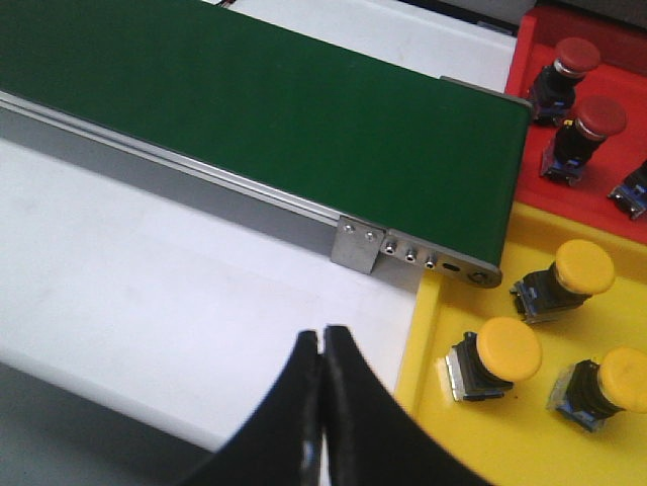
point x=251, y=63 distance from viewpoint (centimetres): 39.5
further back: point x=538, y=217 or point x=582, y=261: point x=538, y=217
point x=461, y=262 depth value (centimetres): 32.7
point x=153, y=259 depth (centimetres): 38.3
